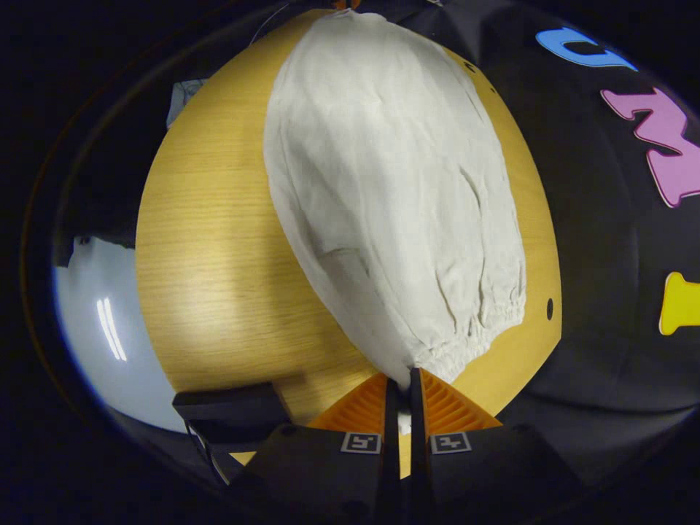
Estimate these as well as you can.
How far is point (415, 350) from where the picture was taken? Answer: about 17.0 centimetres
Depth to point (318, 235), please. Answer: about 14.8 centimetres
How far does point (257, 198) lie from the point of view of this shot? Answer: about 13.6 centimetres
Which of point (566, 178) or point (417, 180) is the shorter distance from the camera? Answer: point (417, 180)
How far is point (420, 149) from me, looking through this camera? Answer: about 18.6 centimetres
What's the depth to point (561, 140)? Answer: about 33.5 centimetres
